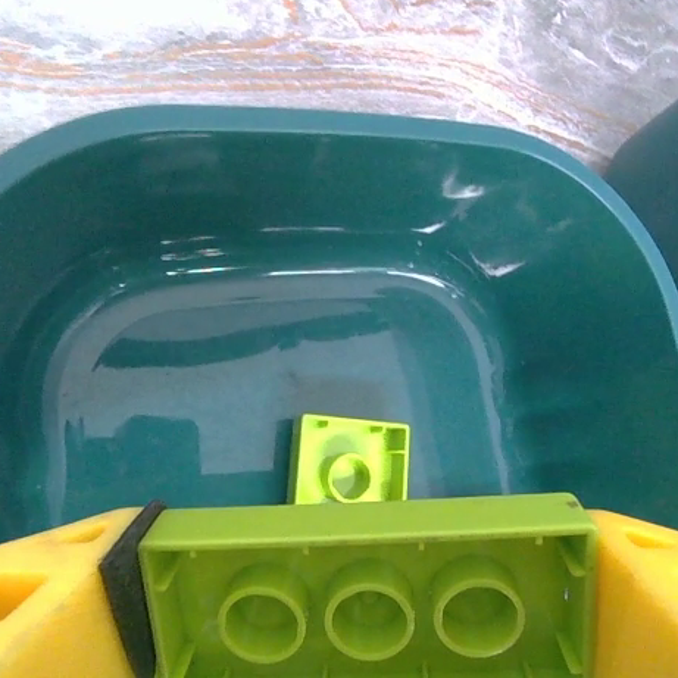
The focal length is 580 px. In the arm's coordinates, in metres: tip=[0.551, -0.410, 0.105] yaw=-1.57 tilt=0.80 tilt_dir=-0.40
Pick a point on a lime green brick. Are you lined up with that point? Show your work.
Lime green brick: at (364, 597)
Spot straight below the gripper: (363, 542)
Gap right in the image ≈ -0.006 m
Gap up in the image ≈ -0.006 m
Image right, in the arm's axes = (cos(yaw), sin(yaw)) = (cos(-1.57), sin(-1.57)) = (0.001, -1.000)
Image up, in the arm's axes = (-sin(yaw), cos(yaw)) = (1.000, 0.001)
Move = gap right × image right + gap up × image up = -0.006 × (0.001, -1.000) + (-0.006) × (1.000, 0.001) = (-0.006, 0.006) m
Target = tip + move = (0.551, -0.410) + (-0.006, 0.006) = (0.545, -0.404) m
Length of the move = √((-0.006)² + 0.006²) = 0.008 m
Lined up (within 0.02 m)? 0.008 < 0.02, so yes
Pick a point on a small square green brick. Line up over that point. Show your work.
Small square green brick: at (349, 462)
Spot straight below the gripper: (363, 542)
Gap right in the image ≈ 0.019 m (measured in the arm's xy plane; from this camera angle, the point appears left of the landing spot)
Gap up in the image ≈ 0.016 m
Image right, in the arm's axes = (cos(yaw), sin(yaw)) = (cos(-1.57), sin(-1.57)) = (0.001, -1.000)
Image up, in the arm's axes = (-sin(yaw), cos(yaw)) = (1.000, 0.001)
Move = gap right × image right + gap up × image up = 0.019 × (0.001, -1.000) + 0.016 × (1.000, 0.001) = (0.016, -0.019) m
Target = tip + move = (0.551, -0.410) + (0.016, -0.019) = (0.567, -0.429) m
Length of the move = √(0.016² + (-0.019)²) = 0.025 m
Lined up already (within 0.02 m)? 0.025 ≥ 0.02, so no
